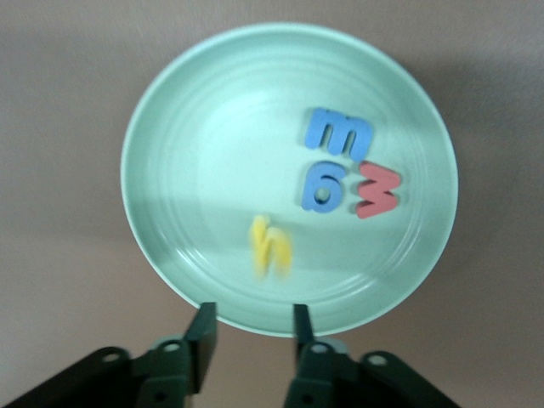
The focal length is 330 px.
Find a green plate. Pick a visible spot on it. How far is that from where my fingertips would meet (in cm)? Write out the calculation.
Where the fingertips would meet: at (254, 332), depth ≈ 16.4 cm
Green plate: at (216, 155), depth ≈ 21.3 cm
Forward = object depth - fingertip depth = 21.3 - 16.4 = 4.9 cm
Right of the fingertips ≈ -2.7 cm
Down from the fingertips ≈ -9.6 cm
Distance = sqrt(forward^2 + right^2 + down^2) = sqrt(4.9^2 + (-2.7)^2 + (-9.6)^2) = 11.1 cm
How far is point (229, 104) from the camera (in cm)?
19.8
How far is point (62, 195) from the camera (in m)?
0.24
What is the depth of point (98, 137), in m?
0.22
